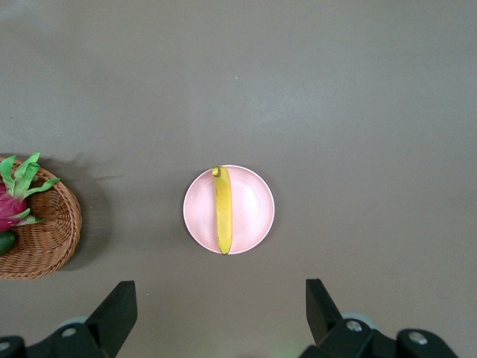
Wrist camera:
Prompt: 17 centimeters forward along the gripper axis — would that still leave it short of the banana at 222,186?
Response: Yes

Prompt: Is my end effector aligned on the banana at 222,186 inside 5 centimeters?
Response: Yes

